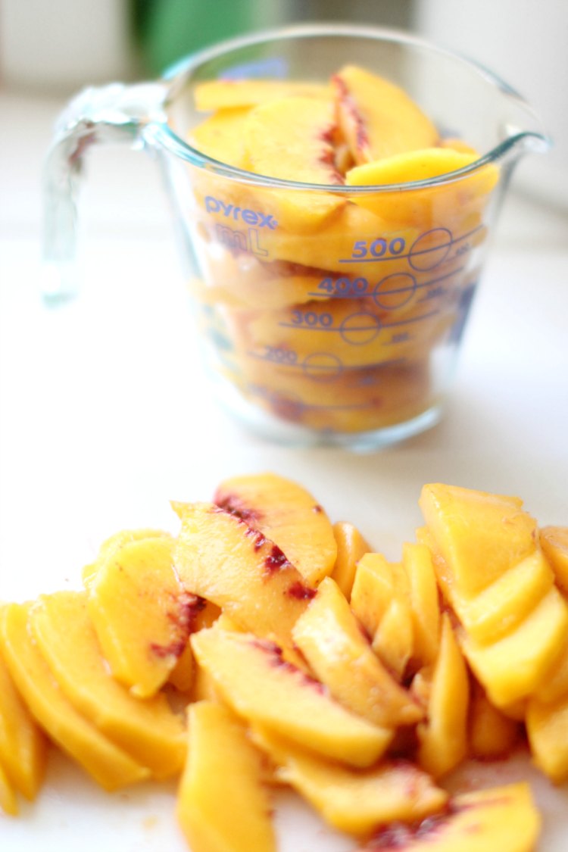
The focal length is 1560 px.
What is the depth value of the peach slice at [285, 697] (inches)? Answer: 16.1
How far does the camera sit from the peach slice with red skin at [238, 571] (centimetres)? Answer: 44.1
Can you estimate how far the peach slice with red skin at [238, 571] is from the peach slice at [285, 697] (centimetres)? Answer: 4.6
